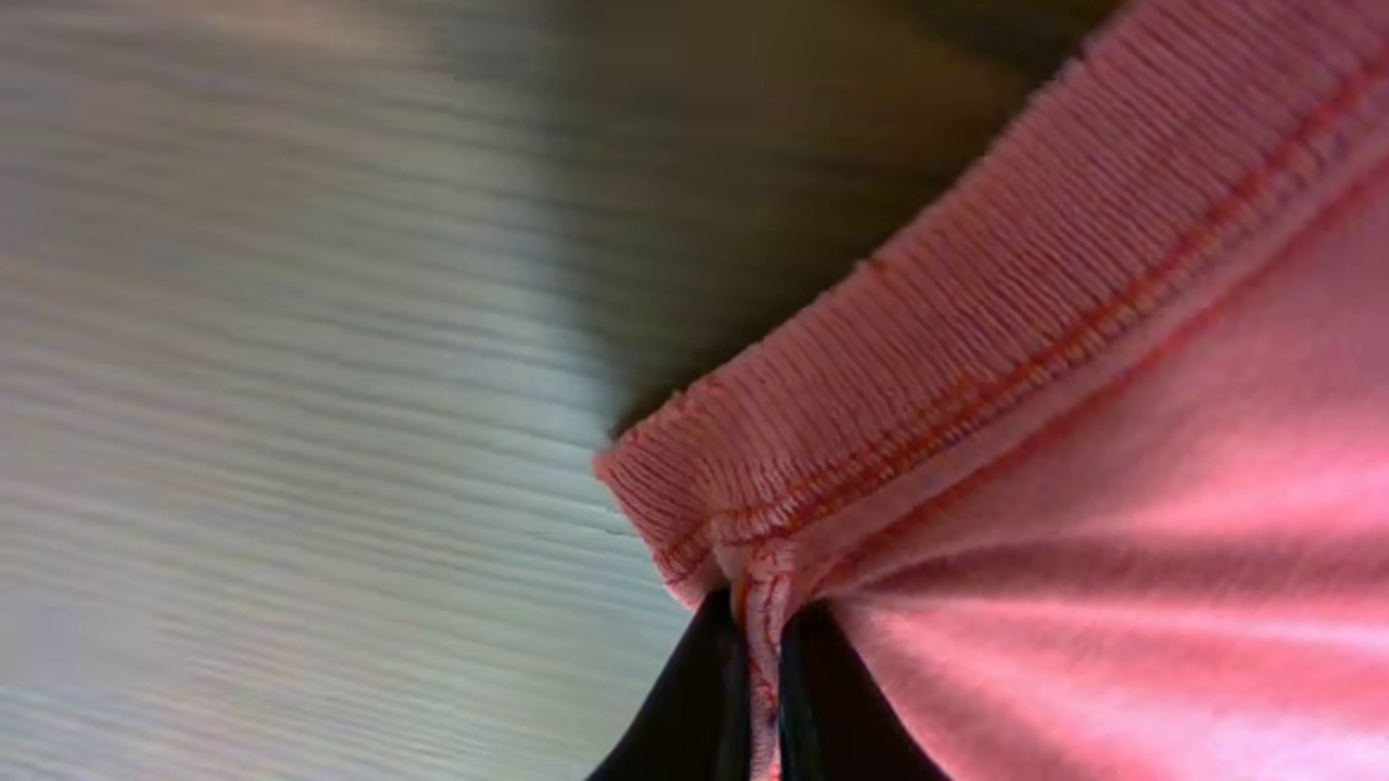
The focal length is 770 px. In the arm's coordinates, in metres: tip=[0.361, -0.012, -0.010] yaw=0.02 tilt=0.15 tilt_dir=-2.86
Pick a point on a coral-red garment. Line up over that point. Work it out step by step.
Coral-red garment: at (1118, 446)
Going straight down, the gripper lands at: (760, 609)
Gap right in the picture ~ 0.036 m
Gap up in the picture ~ 0.031 m
Picture right, in the arm's axes = (cos(yaw), sin(yaw)) = (cos(0.02), sin(0.02)) = (1.000, 0.020)
Picture up, in the arm's axes = (-sin(yaw), cos(yaw)) = (-0.020, 1.000)
Move = gap right * picture right + gap up * picture up = 0.036 * (1.000, 0.020) + 0.031 * (-0.020, 1.000) = (0.035, 0.032) m
Goal = tip + move = (0.361, -0.012) + (0.035, 0.032) = (0.396, 0.020) m
Length of the move = sqrt(0.035**2 + 0.032**2) = 0.047 m
Lined up before moving (within 0.02 m)? 0.047 >= 0.02, so no
